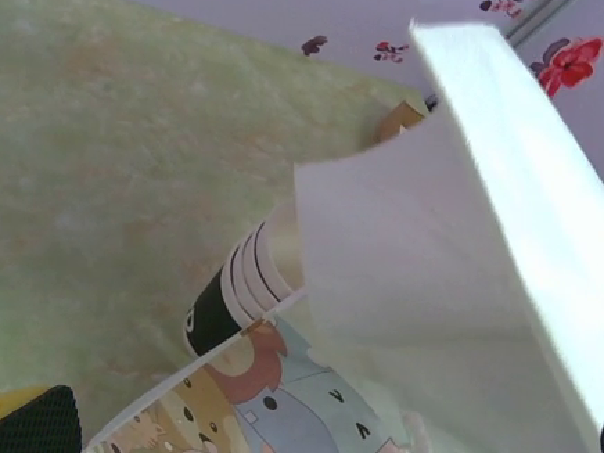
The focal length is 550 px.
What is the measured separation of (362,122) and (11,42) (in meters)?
0.462

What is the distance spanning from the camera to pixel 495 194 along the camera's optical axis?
111mm

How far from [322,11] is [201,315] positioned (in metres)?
0.491

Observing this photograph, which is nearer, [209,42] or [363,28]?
[209,42]

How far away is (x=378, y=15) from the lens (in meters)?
0.781

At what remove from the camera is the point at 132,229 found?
49.4 cm

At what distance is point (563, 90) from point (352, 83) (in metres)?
0.335

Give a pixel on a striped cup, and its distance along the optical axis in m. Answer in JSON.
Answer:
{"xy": [229, 295], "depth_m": 0.391}

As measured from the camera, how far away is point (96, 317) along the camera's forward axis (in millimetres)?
436

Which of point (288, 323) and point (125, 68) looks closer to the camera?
point (288, 323)

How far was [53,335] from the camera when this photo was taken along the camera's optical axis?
412mm

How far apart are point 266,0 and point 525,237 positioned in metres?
0.661

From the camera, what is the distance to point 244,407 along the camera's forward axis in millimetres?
219

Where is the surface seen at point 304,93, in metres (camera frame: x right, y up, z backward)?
(0.003, 0.186, -0.757)

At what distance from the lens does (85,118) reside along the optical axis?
1.727 ft

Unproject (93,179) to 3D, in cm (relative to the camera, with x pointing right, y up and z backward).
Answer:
(-18.7, 4.3, -49.8)

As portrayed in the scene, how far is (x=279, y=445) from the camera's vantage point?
0.215 meters
